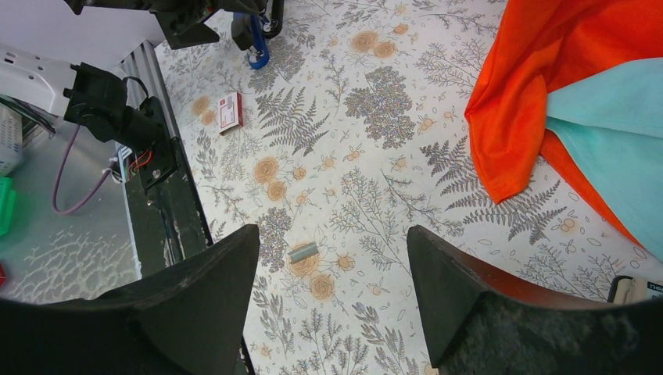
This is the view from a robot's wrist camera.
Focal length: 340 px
The nearer to the camera, of point <416, 197> and point <460, 358>, is point <460, 358>.
The distance between the camera and point <16, 117> comes out to 815 mm.
Point <267, 32> sits 581 mm from the camera.
Point <16, 168> has a depth from the camera of 767 mm.
Between point <637, 134> and point <470, 326>, the more distant from the lens is point <637, 134>.
